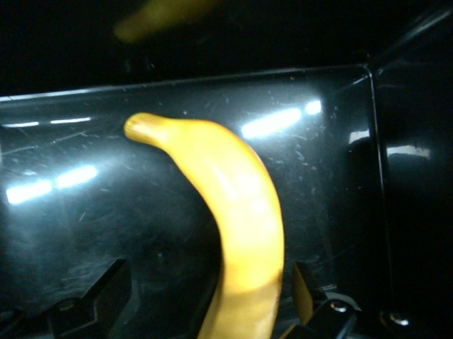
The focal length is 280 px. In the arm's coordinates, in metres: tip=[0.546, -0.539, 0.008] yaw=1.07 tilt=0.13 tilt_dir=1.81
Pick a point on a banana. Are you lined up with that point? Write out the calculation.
Banana: at (221, 165)
Where the gripper would land: (211, 270)
Offset right in the image ≈ 0.005 m
Offset up in the image ≈ 0.066 m
Image right, in the arm's axes = (cos(yaw), sin(yaw)) = (cos(1.07), sin(1.07)) = (0.480, 0.877)
Image up, in the arm's axes = (-sin(yaw), cos(yaw)) = (-0.877, 0.480)
Move = offset right · image right + offset up · image up = 0.005 · (0.480, 0.877) + 0.066 · (-0.877, 0.480) = (-0.055, 0.036) m
Target = tip + move = (0.546, -0.539) + (-0.055, 0.036) = (0.491, -0.503) m
Distance to move = √((-0.055)² + 0.036²) = 0.066 m
Lined up (within 0.02 m)? 0.066 ≥ 0.02, so no
